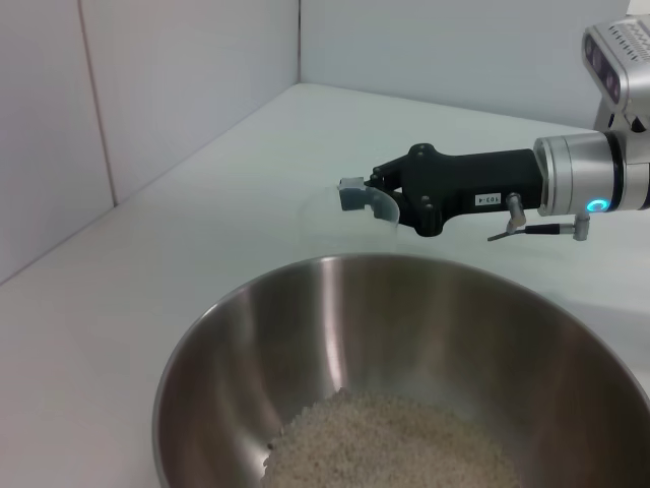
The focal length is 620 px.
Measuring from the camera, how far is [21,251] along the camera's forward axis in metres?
0.49

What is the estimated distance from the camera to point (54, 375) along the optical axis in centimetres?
40.4

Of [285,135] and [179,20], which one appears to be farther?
[285,135]

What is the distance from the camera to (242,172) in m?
0.65

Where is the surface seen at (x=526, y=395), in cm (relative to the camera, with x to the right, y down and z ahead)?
(11.4, 8.2, 34.2)

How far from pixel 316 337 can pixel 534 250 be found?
25.2 centimetres

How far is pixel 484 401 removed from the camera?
361mm

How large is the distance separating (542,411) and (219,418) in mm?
172

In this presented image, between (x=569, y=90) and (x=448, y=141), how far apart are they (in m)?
0.17

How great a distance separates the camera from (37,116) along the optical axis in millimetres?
471

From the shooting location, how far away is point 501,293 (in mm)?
348

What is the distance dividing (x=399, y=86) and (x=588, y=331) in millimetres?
571

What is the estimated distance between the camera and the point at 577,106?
752 millimetres

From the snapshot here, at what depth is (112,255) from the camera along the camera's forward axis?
0.52 m

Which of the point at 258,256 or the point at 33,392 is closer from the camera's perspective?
the point at 33,392

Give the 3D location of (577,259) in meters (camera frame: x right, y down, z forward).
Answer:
(0.217, 0.011, 0.523)

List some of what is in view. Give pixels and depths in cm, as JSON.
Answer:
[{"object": "bowl", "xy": [406, 316], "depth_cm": 37.5}]

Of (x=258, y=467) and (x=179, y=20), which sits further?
(x=179, y=20)
